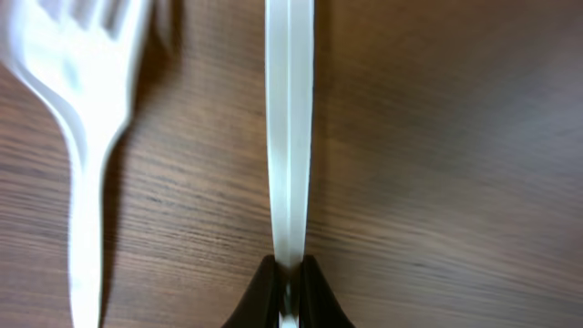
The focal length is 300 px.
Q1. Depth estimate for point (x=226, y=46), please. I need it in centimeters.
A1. 8.2cm

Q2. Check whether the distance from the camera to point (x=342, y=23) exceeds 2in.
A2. yes

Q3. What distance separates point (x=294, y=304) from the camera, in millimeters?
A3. 105mm

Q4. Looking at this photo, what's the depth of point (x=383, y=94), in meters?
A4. 0.089m

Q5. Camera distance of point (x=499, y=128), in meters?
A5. 0.095m

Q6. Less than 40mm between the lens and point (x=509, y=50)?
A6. no

